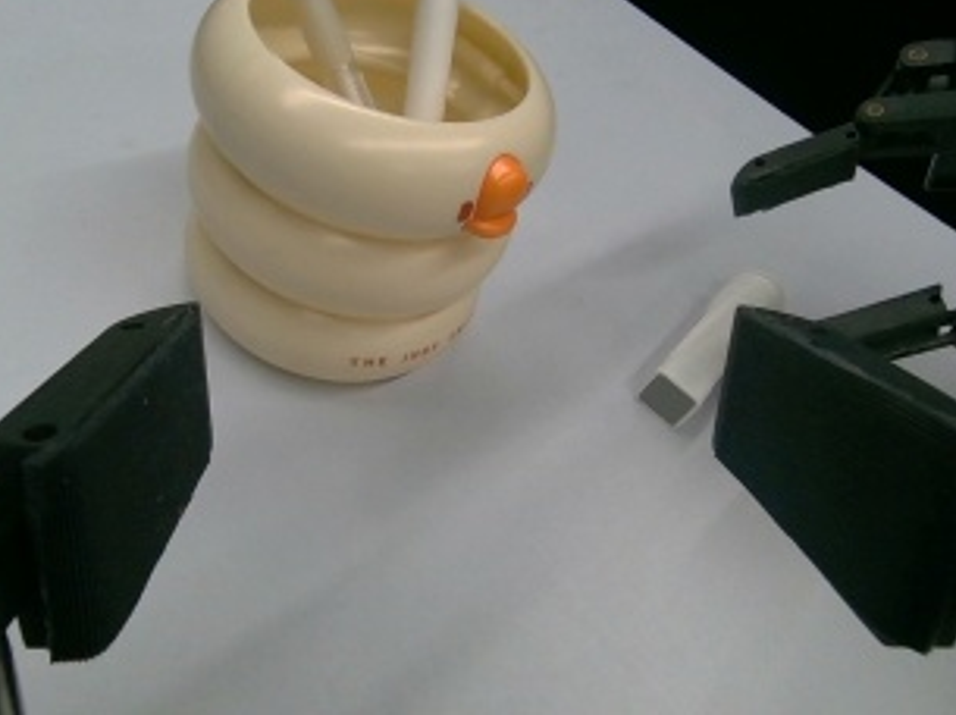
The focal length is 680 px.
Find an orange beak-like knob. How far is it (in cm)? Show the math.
Location: (487, 217)
Opposite edges: (477, 232), (520, 166)
Apparent size = √((520 - 477)² + (232 - 166)²) = 79 px
True size ≈ 1.9 cm
Distance from the camera = focal length · true size / apparent size = 680 · 1.9 / 79 = 16.4 cm
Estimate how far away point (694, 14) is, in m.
0.662
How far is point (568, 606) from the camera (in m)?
0.202
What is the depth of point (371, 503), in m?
0.205
